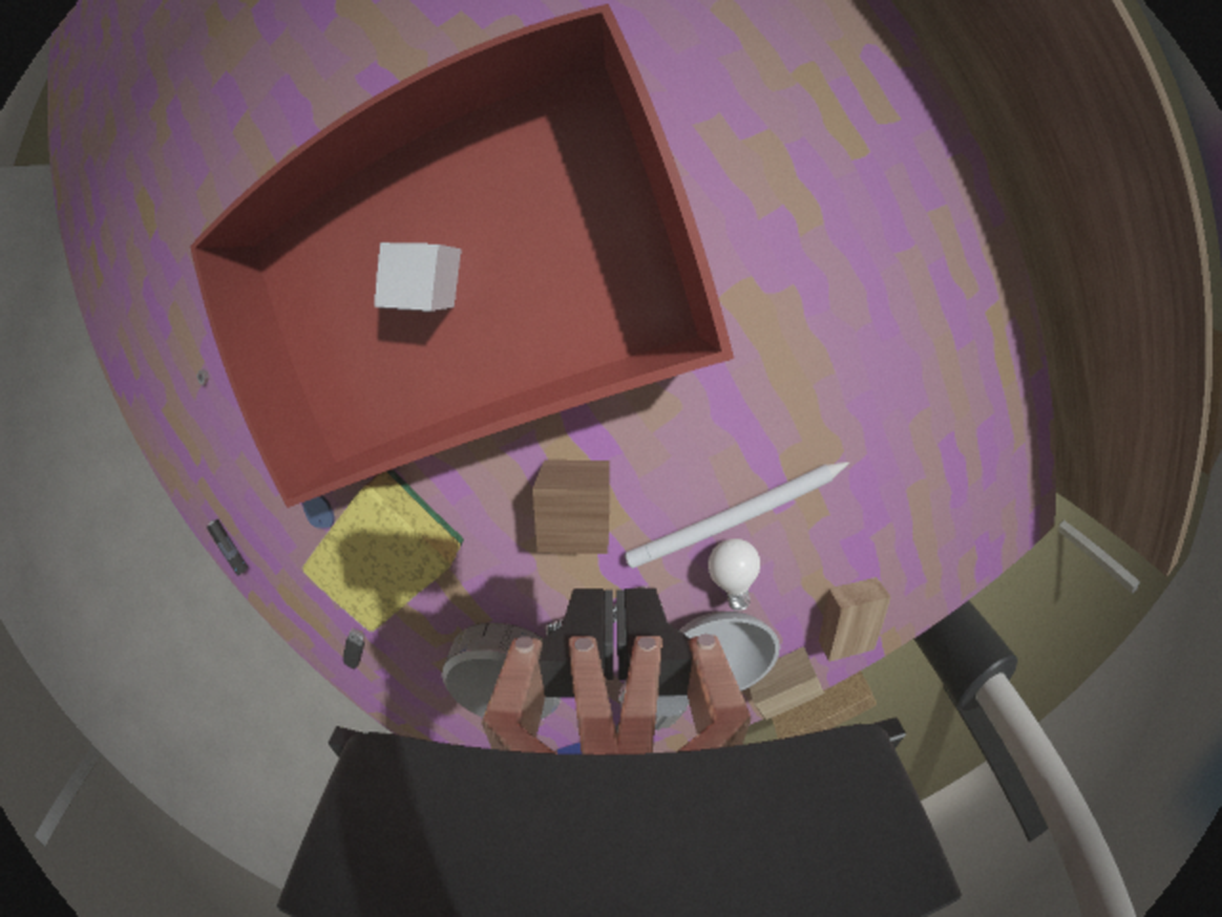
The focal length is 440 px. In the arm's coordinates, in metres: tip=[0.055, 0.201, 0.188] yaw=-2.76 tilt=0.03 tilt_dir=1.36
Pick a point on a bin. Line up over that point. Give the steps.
Bin: pixel (529, 266)
Spot straight below the gripper: (616, 465)
Error right in the image: about -0.041 m
Error up in the image: about 0.106 m
Image right, in the arm's axes = (cos(yaw), sin(yaw)) = (cos(-2.76), sin(-2.76)) = (-0.928, -0.372)
Image up, in the arm's axes = (-sin(yaw), cos(yaw)) = (0.372, -0.928)
Move = error right * image right + error up * image up = -0.041 * (-0.928, -0.372) + 0.106 * (0.372, -0.928) = (0.077, -0.083) m
Goal = tip + move = (0.055, 0.201) + (0.077, -0.083) = (0.132, 0.118) m
Length of the move = sqrt(0.077^2 + (-0.083)^2) = 0.113 m
Lined up already (within 0.02 m)? 0.113 >= 0.02, so no
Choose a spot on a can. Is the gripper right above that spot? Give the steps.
Can: pixel (484, 665)
Spot straight below the gripper: (616, 465)
Error right in the image: about -0.086 m
Error up in the image: about -0.126 m
Image right, in the arm's axes = (cos(yaw), sin(yaw)) = (cos(-2.76), sin(-2.76)) = (-0.928, -0.372)
Image up, in the arm's axes = (-sin(yaw), cos(yaw)) = (0.372, -0.928)
Move = error right * image right + error up * image up = -0.086 * (-0.928, -0.372) + (-0.126) * (0.372, -0.928) = (0.033, 0.149) m
Goal = tip + move = (0.055, 0.201) + (0.033, 0.149) = (0.088, 0.350) m
Length of the move = sqrt(0.033^2 + 0.149^2) = 0.153 m
Lined up (within 0.02 m)? 0.153 >= 0.02, so no
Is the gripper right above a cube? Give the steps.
Cube: pixel (573, 507)
Spot straight below the gripper: (616, 465)
Error right in the image: about -0.020 m
Error up in the image: about -0.006 m
Image right, in the arm's axes = (cos(yaw), sin(yaw)) = (cos(-2.76), sin(-2.76)) = (-0.928, -0.372)
Image up, in the arm's axes = (-sin(yaw), cos(yaw)) = (0.372, -0.928)
Move = error right * image right + error up * image up = -0.020 * (-0.928, -0.372) + (-0.006) * (0.372, -0.928) = (0.016, 0.013) m
Goal = tip + move = (0.055, 0.201) + (0.016, 0.013) = (0.071, 0.214) m
Length of the move = sqrt(0.016^2 + 0.013^2) = 0.021 m
Lined up (within 0.02 m)? 0.021 >= 0.02, so no
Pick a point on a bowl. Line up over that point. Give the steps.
Bowl: pixel (739, 642)
Spot straight below the gripper: (616, 465)
Error right in the image: about 0.088 m
Error up in the image: about -0.136 m
Image right, in the arm's axes = (cos(yaw), sin(yaw)) = (cos(-2.76), sin(-2.76)) = (-0.928, -0.372)
Image up, in the arm's axes = (-sin(yaw), cos(yaw)) = (0.372, -0.928)
Move = error right * image right + error up * image up = 0.088 * (-0.928, -0.372) + (-0.136) * (0.372, -0.928) = (-0.132, 0.093) m
Goal = tip + move = (0.055, 0.201) + (-0.132, 0.093) = (-0.077, 0.294) m
Length of the move = sqrt((-0.132)^2 + 0.093^2) = 0.161 m
Lined up already (within 0.02 m)? 0.161 >= 0.02, so no
